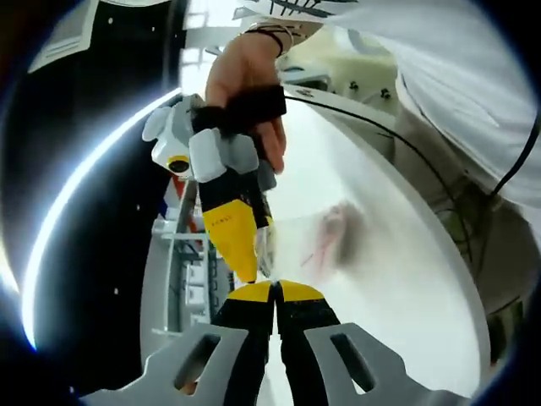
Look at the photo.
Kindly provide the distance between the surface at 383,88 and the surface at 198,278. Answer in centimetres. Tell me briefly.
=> The estimated distance from the surface at 198,278 to the surface at 383,88 is 283.1 centimetres.
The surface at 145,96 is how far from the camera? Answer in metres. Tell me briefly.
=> The camera is separated from the surface at 145,96 by 2.776 metres.
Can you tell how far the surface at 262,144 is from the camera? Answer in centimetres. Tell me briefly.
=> The surface at 262,144 lies at roughly 16.6 centimetres from the camera.
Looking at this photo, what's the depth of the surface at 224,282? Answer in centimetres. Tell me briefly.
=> The distance between the lens and the surface at 224,282 is 284.2 centimetres.
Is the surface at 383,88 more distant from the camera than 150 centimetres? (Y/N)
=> N.
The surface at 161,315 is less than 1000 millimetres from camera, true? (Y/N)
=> N.
